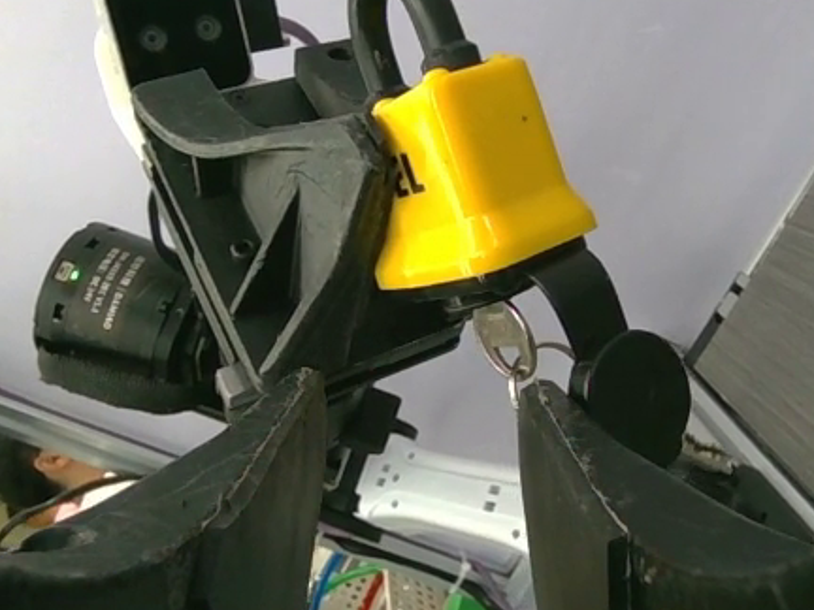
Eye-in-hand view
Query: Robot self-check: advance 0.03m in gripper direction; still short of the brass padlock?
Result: No.
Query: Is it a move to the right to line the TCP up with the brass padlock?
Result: Yes.
